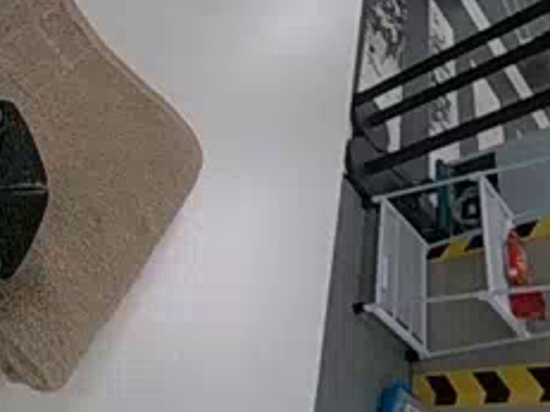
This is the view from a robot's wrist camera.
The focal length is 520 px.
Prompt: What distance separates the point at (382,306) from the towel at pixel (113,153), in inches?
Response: Roughly 72.5 in.

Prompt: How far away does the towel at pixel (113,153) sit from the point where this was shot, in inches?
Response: That's 11.0 in.

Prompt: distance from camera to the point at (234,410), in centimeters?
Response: Close to 33.7 cm.

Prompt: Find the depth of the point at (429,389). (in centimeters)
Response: Looks like 211.4 cm.

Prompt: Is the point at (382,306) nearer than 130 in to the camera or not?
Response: yes

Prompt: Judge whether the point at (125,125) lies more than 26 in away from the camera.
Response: no

